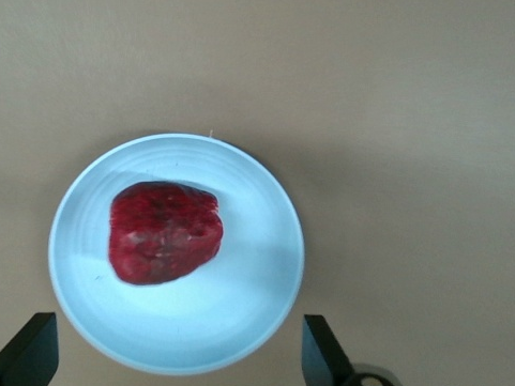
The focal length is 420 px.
Input: does the gripper need to shift right to line up with the dark red apple
Output: No.
Input: Is the dark red apple beyond where the jaws end up after a 20 centimeters advance along their pointing direction?
Output: No.
Input: Tool tip moves 8 centimeters along its heading. Still short of the plate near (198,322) afterwards?
Output: Yes.
